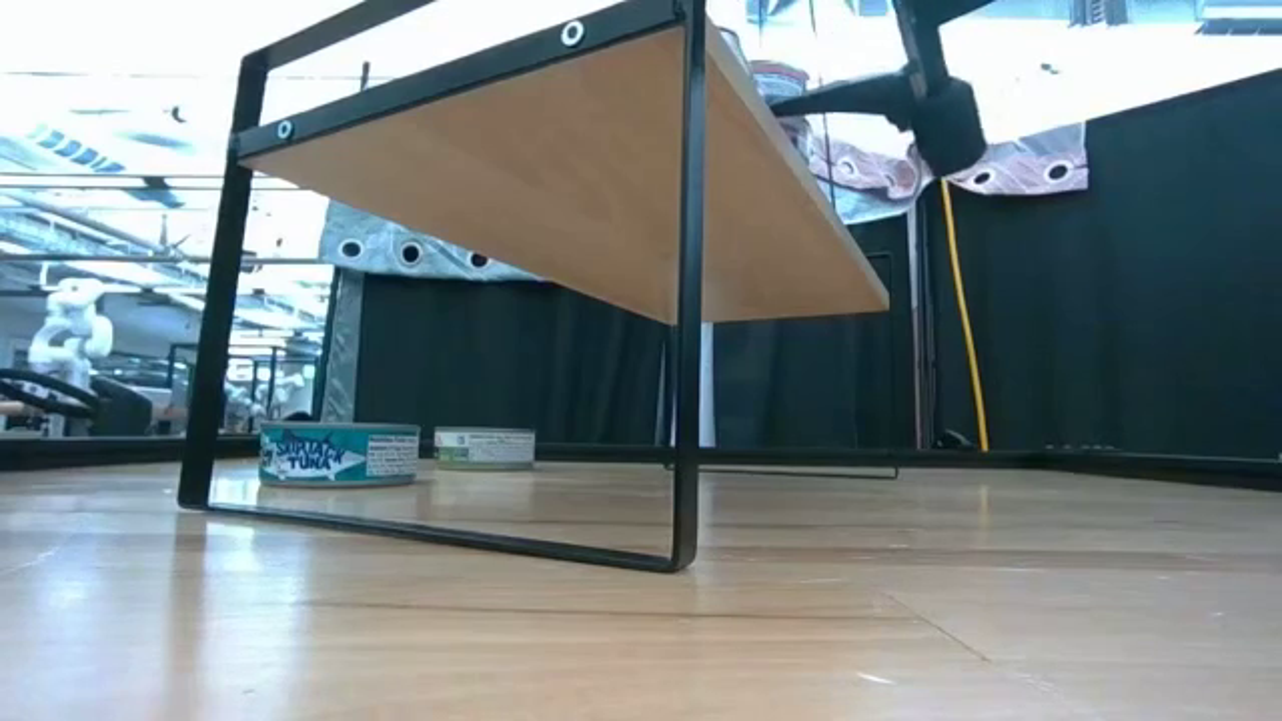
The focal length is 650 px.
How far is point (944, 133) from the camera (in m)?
0.308
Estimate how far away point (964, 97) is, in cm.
30.2
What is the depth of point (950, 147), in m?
0.310
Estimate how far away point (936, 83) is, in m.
0.322
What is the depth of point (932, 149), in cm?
31.2
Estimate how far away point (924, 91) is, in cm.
32.1
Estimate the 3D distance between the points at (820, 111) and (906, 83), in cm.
4.1
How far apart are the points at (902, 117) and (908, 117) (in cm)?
1.5
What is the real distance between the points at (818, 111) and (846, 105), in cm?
1.4
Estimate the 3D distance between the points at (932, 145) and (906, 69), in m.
0.041
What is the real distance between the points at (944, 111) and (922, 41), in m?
0.040
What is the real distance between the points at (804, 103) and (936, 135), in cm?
6.6
